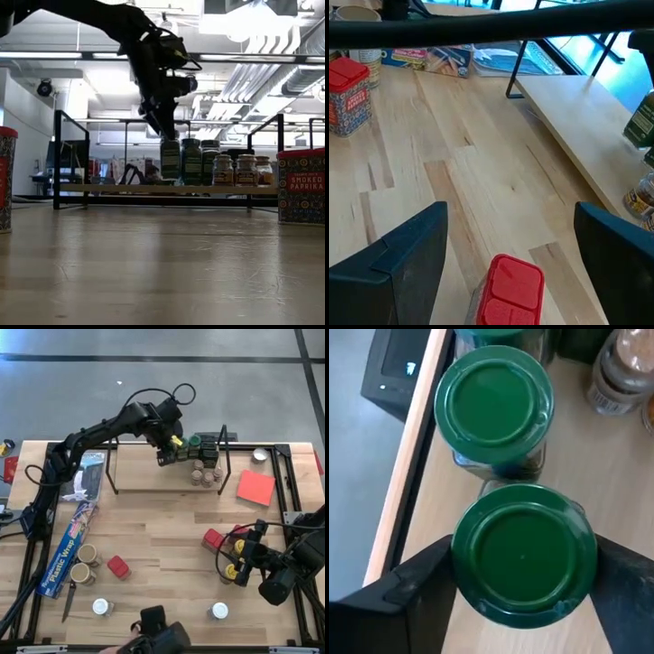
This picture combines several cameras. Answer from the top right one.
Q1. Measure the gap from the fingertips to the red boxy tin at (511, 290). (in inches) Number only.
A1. 5.8

